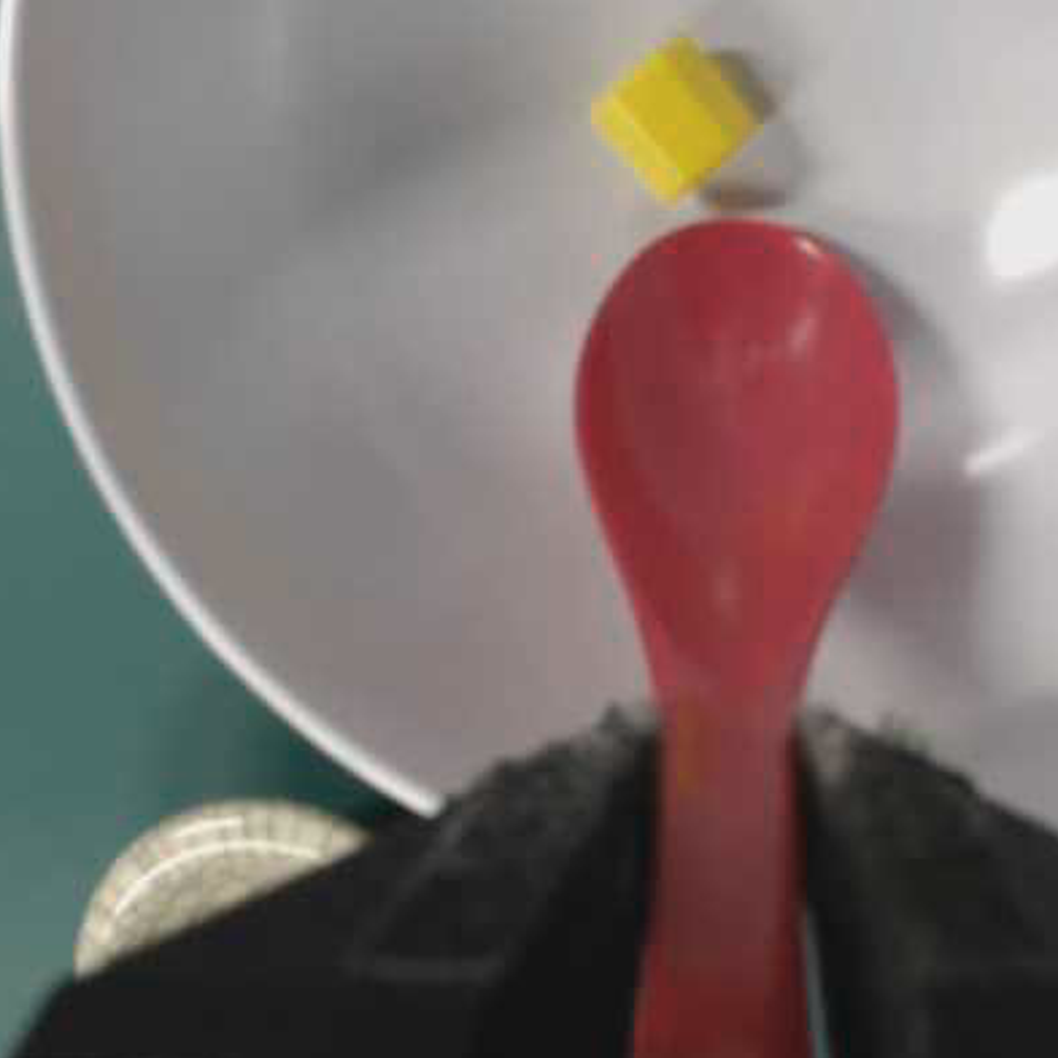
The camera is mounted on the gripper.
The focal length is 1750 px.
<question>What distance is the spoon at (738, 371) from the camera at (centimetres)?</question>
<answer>That's 19 cm.</answer>
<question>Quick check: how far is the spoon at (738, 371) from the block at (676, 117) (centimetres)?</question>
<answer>Roughly 4 cm.</answer>
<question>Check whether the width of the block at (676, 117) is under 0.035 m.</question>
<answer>yes</answer>
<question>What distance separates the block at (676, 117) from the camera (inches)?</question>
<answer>8 in or so.</answer>
